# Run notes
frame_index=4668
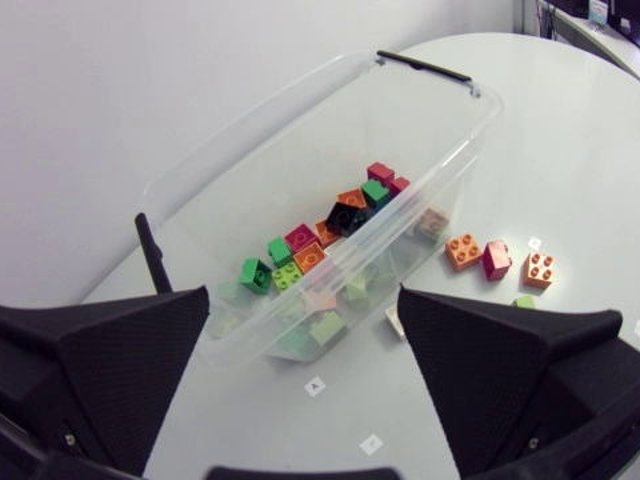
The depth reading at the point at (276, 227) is 14 in.
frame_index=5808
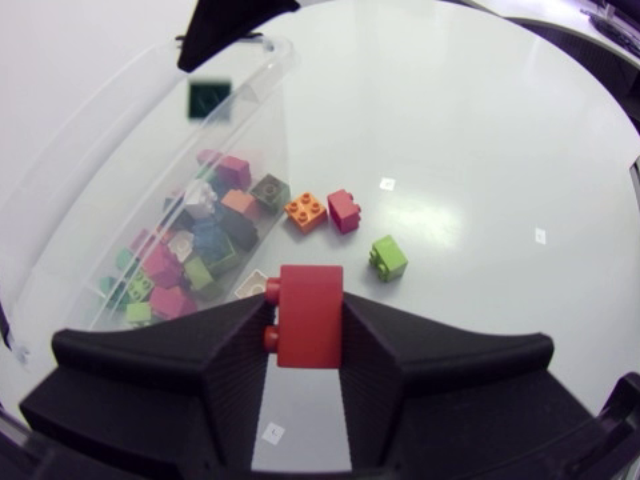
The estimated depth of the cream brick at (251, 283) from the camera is 11 in.
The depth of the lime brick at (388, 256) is 10 in.
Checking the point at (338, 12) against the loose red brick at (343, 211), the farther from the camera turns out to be the point at (338, 12).
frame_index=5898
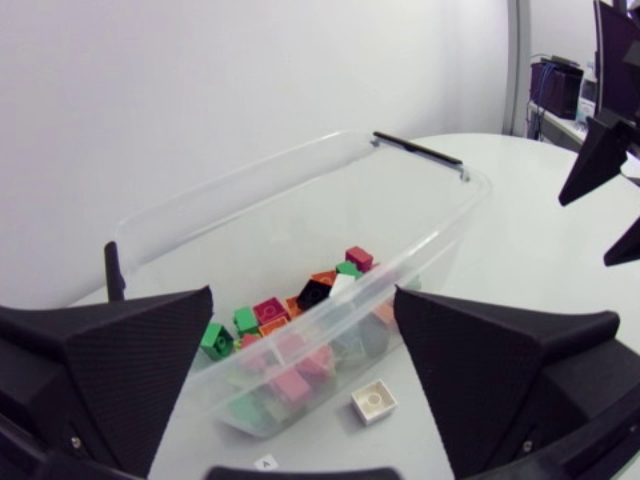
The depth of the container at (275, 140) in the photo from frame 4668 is 11 in.
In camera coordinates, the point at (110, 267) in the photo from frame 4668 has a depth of 18 in.
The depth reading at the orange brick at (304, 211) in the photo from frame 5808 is 12 in.
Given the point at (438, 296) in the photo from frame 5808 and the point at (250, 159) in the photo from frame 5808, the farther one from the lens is the point at (438, 296) in the photo from frame 5808.
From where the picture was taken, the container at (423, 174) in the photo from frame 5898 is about 11 in away.
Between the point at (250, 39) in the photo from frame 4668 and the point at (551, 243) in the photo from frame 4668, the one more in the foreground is the point at (551, 243) in the photo from frame 4668.
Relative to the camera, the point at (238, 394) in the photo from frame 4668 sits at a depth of 12 in.
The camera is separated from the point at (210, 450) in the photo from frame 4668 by 10 in.
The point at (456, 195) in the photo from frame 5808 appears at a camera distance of 12 in.
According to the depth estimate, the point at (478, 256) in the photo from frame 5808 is 11 in from the camera.
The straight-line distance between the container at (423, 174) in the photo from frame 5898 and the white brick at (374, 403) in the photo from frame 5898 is 9 in.
